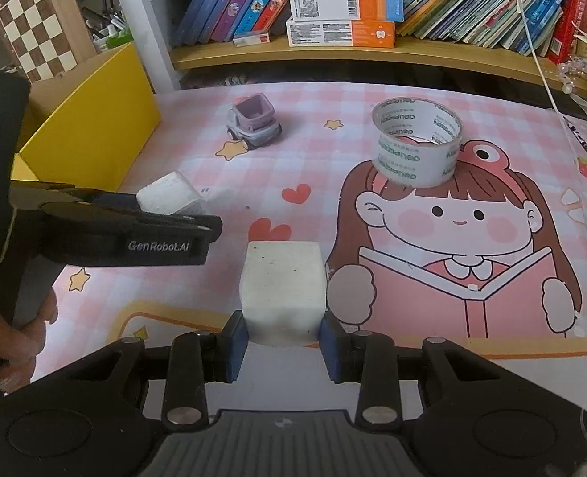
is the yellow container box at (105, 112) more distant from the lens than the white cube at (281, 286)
Yep
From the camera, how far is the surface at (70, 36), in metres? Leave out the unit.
0.310
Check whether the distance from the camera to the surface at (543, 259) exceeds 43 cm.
Nope
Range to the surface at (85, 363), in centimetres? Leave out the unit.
6.6
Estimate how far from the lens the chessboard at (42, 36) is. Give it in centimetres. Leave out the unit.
29.7
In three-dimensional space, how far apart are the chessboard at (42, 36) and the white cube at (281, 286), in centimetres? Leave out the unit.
48.2
